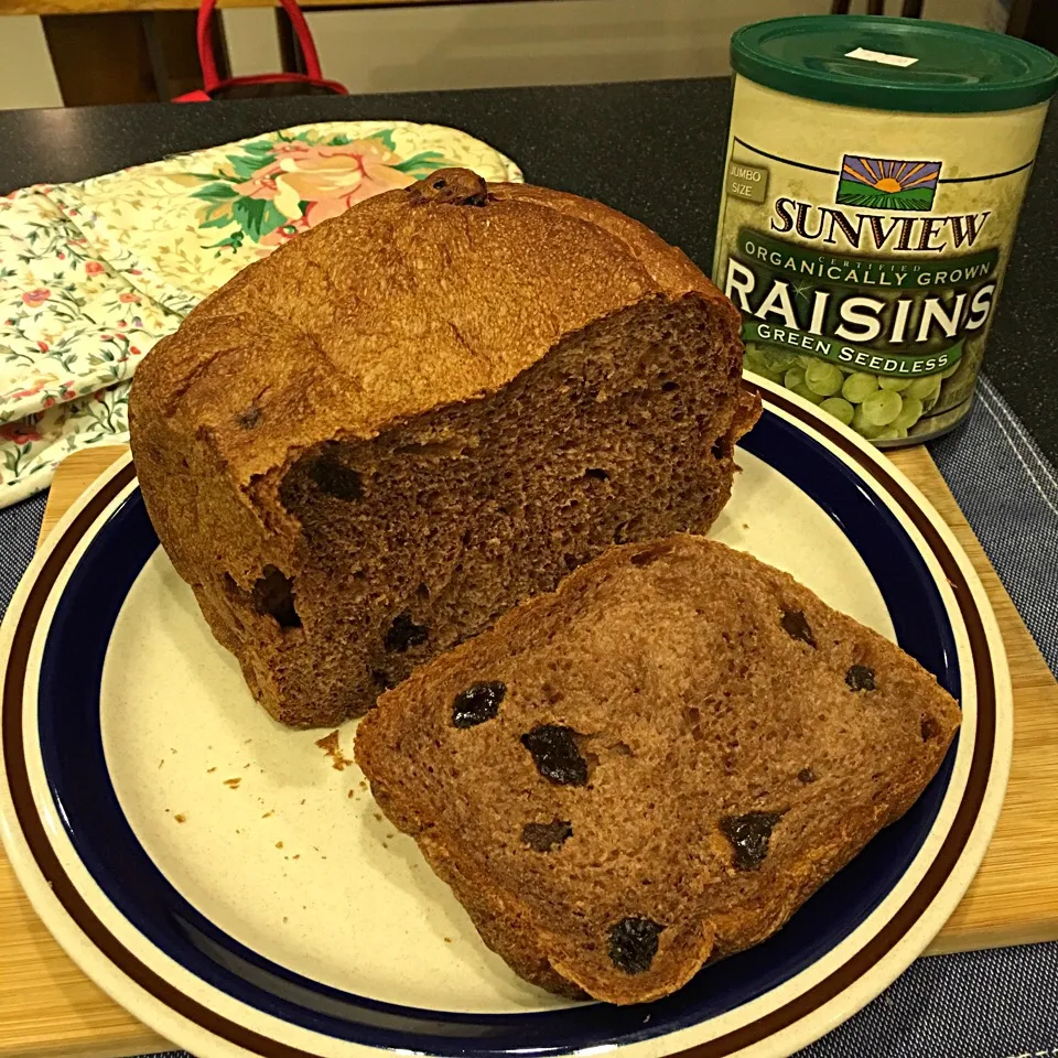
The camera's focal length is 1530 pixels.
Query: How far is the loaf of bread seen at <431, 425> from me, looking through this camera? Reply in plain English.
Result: Looks like 0.367 meters.
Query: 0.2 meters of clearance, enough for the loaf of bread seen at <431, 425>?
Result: Yes.
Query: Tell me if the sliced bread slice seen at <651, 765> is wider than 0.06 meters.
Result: Yes.
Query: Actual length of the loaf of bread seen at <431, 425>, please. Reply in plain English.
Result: It measures roughly 0.152 meters.
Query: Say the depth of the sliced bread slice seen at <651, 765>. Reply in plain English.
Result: 0.357 meters from the camera.
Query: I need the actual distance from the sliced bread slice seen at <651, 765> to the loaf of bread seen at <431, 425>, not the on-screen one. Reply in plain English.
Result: Estimated: 0.096 meters.
